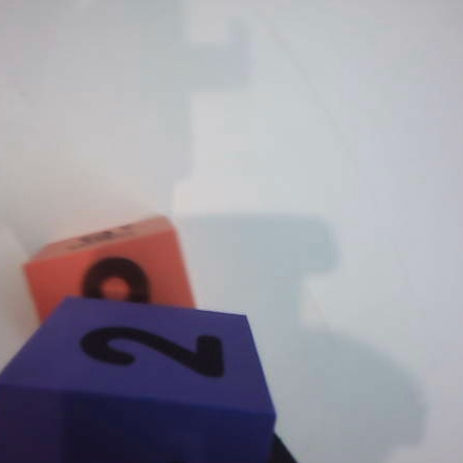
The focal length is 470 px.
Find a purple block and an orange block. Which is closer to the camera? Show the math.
Purple block: at (128, 402), depth: about 8.3 cm
Orange block: at (128, 262), depth: about 15.1 cm
Comparison: 8.3 < 15.1
Closer to the camera: purple block
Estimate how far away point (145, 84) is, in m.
0.19
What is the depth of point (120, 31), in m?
0.19
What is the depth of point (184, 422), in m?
0.08
